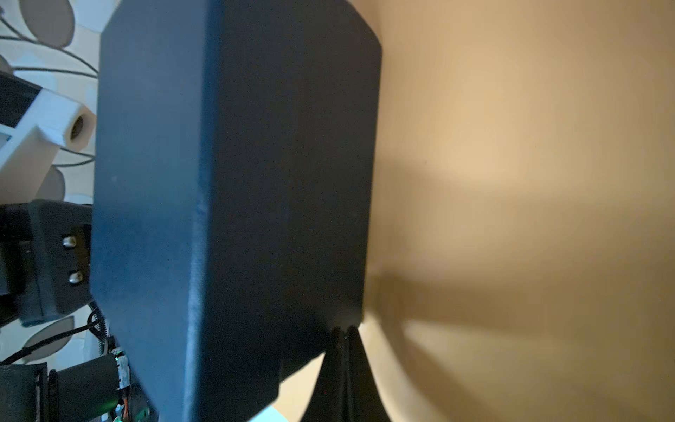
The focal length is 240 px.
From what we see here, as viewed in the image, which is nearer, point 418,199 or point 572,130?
point 572,130

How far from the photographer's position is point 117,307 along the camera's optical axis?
91 millimetres

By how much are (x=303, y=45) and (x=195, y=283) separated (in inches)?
2.65

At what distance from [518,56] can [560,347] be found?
3.42 inches

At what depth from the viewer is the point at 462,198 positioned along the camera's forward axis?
0.086 meters

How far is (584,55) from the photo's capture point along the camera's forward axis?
0.224ft

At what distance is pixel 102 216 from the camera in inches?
4.30

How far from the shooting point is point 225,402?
0.059 metres

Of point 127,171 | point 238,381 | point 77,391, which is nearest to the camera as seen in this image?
point 238,381

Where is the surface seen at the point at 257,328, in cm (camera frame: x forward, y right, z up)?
(6.6, -2.5, -3.2)

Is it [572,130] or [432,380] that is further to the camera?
[432,380]

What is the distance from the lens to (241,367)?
6.2cm

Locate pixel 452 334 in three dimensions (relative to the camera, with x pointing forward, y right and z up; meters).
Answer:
(0.089, 0.041, -0.046)

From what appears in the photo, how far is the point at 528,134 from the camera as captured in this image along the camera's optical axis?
0.245ft

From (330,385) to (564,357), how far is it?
0.071 meters

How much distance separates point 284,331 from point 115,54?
0.131 m

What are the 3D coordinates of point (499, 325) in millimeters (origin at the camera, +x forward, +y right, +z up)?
(81, 53, -39)

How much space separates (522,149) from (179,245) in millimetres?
103

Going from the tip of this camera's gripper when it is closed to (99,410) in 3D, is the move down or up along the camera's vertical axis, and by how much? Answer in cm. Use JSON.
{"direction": "down", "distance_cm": 17.8}

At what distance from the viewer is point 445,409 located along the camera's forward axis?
90mm

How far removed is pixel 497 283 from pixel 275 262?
0.243ft

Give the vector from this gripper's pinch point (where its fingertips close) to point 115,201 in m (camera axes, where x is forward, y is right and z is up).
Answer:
(0.004, -0.096, 0.052)

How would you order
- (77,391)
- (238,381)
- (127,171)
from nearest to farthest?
(238,381) < (127,171) < (77,391)

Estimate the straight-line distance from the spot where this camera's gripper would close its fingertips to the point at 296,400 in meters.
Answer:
0.073

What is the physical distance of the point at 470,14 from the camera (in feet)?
0.279

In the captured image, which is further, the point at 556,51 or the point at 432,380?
the point at 432,380

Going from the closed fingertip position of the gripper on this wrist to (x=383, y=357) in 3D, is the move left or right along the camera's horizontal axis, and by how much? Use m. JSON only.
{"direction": "right", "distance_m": 0.018}
